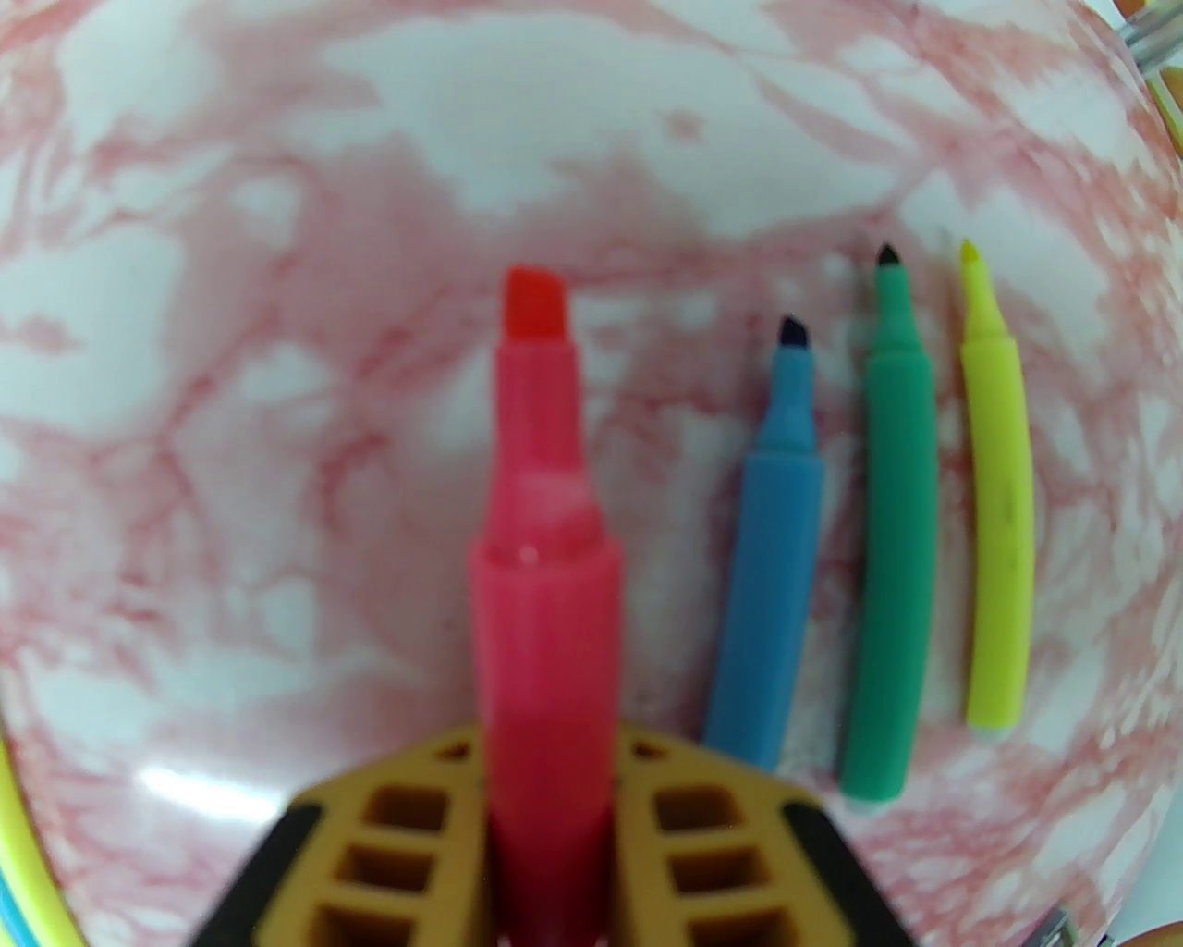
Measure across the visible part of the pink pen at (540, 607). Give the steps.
Actual size ≈ 1.4 cm
Edge pixels: (473, 607), (621, 607)
Size in pixels = 621 − 473 = 148 px
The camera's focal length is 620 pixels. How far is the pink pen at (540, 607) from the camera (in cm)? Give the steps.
Depth = focal length × actual size / size in pixels = 620 × 1.4 / 148 = 5.9 cm
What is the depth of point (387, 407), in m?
0.103
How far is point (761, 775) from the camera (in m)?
0.067
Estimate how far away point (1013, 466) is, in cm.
10.6
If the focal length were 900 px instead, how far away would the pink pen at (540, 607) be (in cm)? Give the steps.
Depth = focal length × actual size / size in pixels = 900 × 1.4 / 148 = 8.5 cm
